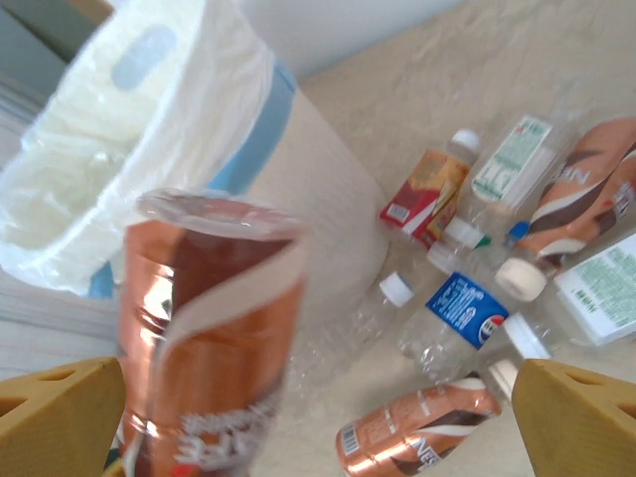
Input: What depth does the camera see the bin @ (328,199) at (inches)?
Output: 13.5 inches
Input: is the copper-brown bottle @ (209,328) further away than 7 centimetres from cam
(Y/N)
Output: Y
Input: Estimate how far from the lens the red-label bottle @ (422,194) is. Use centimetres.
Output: 38.1 centimetres
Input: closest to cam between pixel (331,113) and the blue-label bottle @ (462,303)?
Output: the blue-label bottle @ (462,303)
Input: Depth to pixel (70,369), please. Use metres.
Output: 0.084 metres
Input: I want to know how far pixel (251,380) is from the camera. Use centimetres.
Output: 11.5 centimetres
